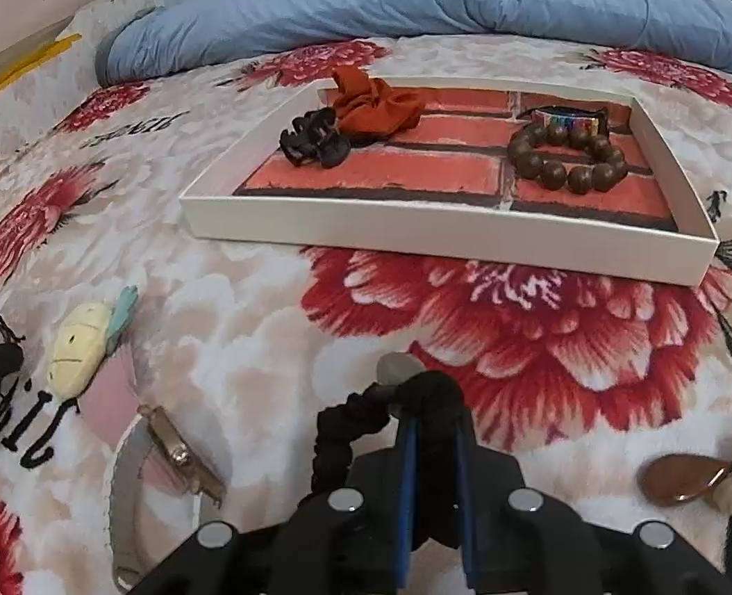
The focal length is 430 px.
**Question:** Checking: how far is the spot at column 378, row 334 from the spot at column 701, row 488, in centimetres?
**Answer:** about 16.1 cm

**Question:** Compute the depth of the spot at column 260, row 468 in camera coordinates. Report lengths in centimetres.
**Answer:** about 16.6 cm

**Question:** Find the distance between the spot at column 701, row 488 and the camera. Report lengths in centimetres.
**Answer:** about 11.4 cm

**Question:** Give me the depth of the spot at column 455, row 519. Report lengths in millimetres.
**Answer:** about 91 mm

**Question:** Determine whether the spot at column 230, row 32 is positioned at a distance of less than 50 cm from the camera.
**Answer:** no

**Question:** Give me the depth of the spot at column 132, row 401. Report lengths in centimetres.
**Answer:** about 18.5 cm

